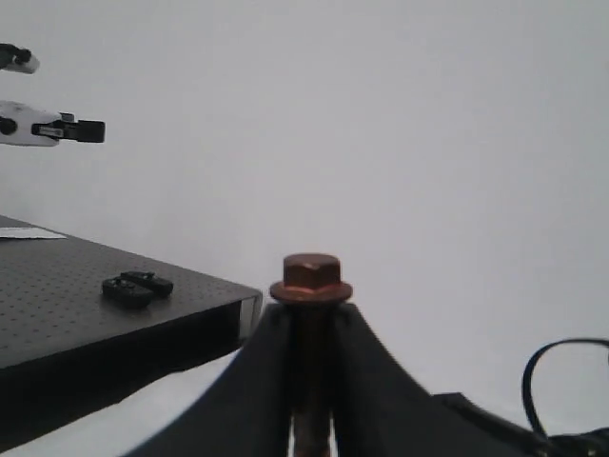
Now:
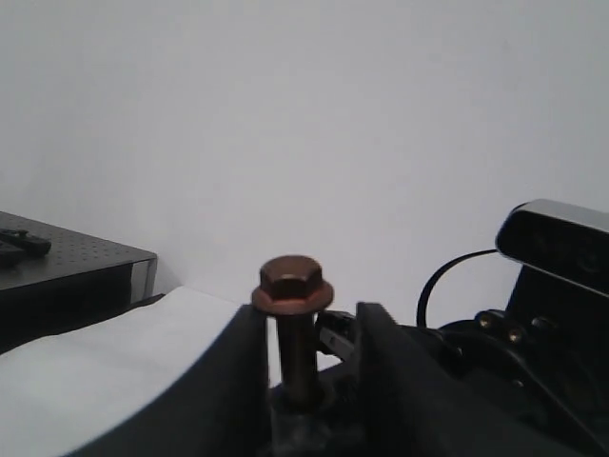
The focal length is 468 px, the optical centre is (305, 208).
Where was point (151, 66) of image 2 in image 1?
[255, 119]
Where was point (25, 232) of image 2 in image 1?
[152, 274]
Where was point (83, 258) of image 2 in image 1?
[199, 297]
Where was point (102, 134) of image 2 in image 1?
[212, 182]
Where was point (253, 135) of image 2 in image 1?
[349, 179]
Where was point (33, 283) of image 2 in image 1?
[162, 322]
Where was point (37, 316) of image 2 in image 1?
[164, 352]
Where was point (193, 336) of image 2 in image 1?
hidden
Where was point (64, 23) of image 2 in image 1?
[180, 86]
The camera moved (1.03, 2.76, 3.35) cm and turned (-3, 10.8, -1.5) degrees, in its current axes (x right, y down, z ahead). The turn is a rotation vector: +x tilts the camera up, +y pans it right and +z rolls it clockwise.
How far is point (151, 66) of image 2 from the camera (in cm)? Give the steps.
In image 1: (255, 119)
Lens distortion: small
Corrected for the turn = (255, 119) rotated by (3, -10.8, 1.5) degrees = (165, 87)
Disparity in y = 87 - 66 = 21 px
Pixels from centre = 87 - 208 = -121 px
Depth = (focal length * move down - pixels from centre * move ahead) / disparity = (468 * 2.76 - (-121) * 3.35) / 21 = (1291.68 - (-405.35)) / 21 = 1697.03 / 21 = 80.8 cm
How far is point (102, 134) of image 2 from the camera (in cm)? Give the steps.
In image 1: (212, 182)
Lens distortion: small
Corrected for the turn = (212, 182) rotated by (3, -10.8, 1.5) degrees = (116, 151)
Disparity in y = 151 - 134 = 17 px
Pixels from centre = 151 - 208 = -57 px
Depth = (focal length * move down - pixels from centre * move ahead) / disparity = (468 * 2.76 - (-57) * 3.35) / 17 = (1291.68 - (-190.95)) / 17 = 1482.63 / 17 = 87.2 cm
